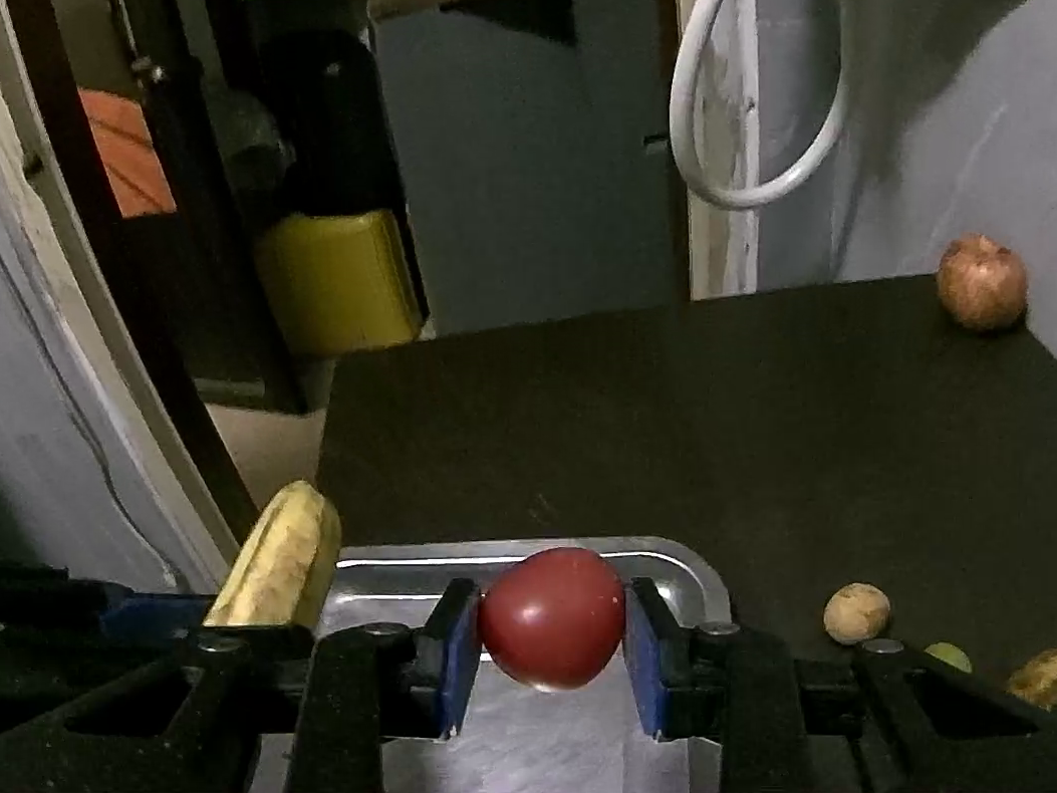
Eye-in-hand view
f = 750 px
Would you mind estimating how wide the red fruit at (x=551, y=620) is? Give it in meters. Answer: Close to 0.030 m.
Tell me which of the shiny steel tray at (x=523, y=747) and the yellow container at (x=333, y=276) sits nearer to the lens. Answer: It's the shiny steel tray.
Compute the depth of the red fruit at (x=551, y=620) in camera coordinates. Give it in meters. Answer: Approximately 0.139 m.
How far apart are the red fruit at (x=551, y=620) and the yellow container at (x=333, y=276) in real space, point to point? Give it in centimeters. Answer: 165.3 cm
